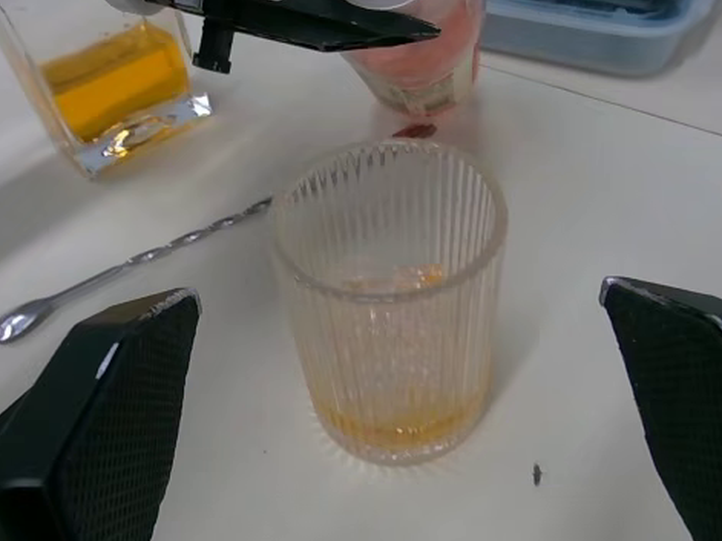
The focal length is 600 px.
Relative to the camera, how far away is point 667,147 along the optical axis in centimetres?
31.9

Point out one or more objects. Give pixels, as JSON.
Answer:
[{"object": "small ribbed clear glass", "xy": [390, 304]}]

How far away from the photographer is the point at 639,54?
0.35 metres

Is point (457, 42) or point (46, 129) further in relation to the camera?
point (46, 129)

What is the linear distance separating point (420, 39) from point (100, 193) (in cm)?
20.0

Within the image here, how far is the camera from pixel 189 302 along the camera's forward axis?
0.10m

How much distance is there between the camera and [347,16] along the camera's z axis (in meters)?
0.22

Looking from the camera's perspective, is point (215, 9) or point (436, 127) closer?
point (215, 9)

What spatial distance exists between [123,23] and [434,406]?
25.6 centimetres

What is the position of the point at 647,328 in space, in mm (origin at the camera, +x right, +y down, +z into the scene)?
(43, 9, 92)

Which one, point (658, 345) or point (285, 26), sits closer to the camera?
point (658, 345)

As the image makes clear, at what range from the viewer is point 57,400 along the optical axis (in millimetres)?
63

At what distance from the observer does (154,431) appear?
3.12 inches

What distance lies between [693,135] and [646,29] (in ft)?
0.22

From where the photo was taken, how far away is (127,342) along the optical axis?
0.07m

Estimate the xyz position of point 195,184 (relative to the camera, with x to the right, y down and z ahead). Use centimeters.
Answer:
(-9.2, -4.8, 33.1)

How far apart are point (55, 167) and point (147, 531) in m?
0.33

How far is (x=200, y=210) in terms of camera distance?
31.6 centimetres
